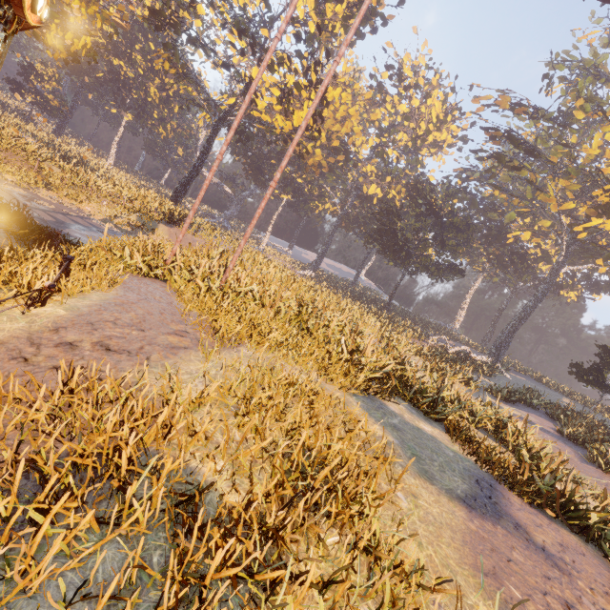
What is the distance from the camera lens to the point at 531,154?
24.0 metres

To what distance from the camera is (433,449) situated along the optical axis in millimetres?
6625

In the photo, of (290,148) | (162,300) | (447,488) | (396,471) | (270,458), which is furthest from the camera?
(290,148)

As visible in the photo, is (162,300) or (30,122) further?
(30,122)

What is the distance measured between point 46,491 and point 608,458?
17.4 metres

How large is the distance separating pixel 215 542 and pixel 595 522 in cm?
787

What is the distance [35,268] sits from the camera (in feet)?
22.1

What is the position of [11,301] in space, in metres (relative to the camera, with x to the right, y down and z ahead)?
(-5.15, -0.06, 5.36)

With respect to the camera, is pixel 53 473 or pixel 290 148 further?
pixel 290 148

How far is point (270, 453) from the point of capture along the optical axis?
354 centimetres

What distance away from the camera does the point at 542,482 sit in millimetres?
6859

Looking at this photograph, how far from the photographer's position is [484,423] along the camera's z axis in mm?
10922

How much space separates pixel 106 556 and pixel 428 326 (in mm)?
48206

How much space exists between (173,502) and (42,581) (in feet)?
3.02

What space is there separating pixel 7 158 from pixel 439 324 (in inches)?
2123

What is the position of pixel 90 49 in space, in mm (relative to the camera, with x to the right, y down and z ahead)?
(-14193, -16899, 20141)

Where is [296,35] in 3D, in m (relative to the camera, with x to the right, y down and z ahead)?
(-0.64, -21.30, 24.12)

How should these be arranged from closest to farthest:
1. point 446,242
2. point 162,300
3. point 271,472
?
1. point 271,472
2. point 162,300
3. point 446,242

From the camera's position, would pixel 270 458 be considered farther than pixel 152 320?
No

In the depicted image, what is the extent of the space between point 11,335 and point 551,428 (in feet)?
70.0

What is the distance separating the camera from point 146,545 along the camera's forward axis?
2.28m

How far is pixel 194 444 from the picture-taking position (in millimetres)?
3479

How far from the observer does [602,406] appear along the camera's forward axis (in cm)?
3016
